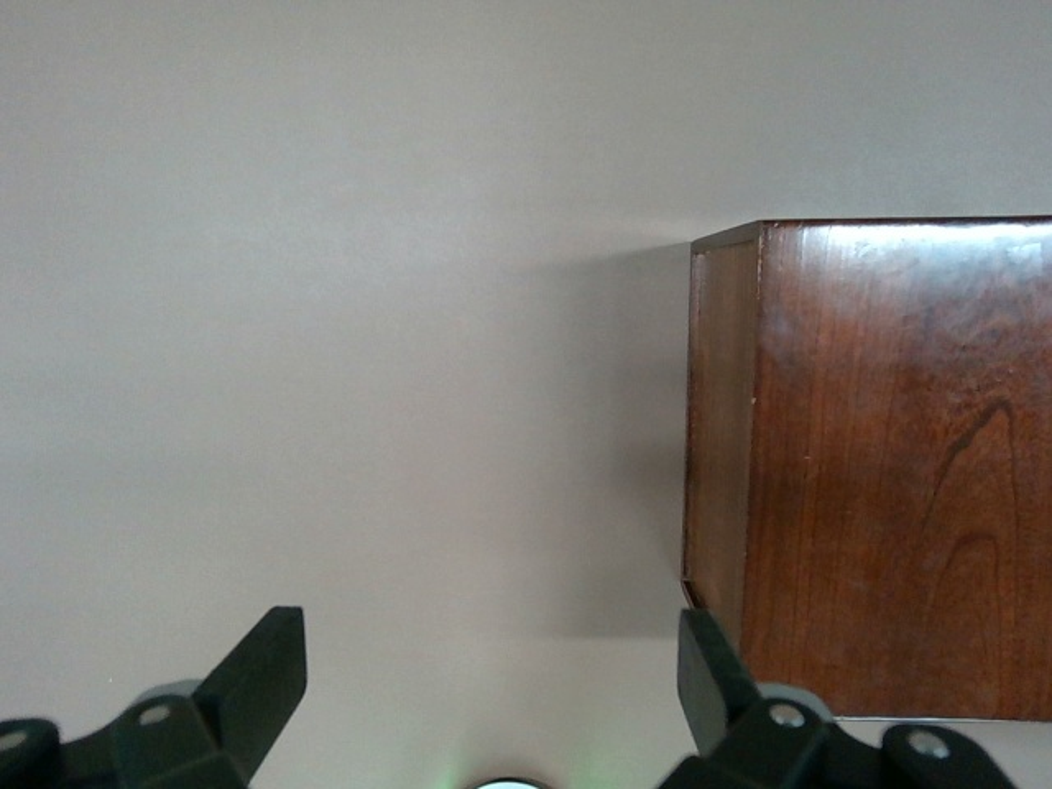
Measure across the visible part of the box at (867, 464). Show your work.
True size ≈ 33.7 cm
Edges: (867, 221), (867, 714)
Apparent size = 714 - 221 = 493 px
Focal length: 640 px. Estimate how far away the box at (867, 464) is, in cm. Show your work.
Depth = focal length × true size / apparent size = 640 × 33.7 / 493 = 43.7 cm
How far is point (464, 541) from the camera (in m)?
0.659
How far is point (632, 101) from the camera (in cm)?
57.7
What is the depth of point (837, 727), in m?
0.107
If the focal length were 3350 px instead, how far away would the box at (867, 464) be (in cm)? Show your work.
Depth = focal length × true size / apparent size = 3350 × 33.7 / 493 = 229.0 cm
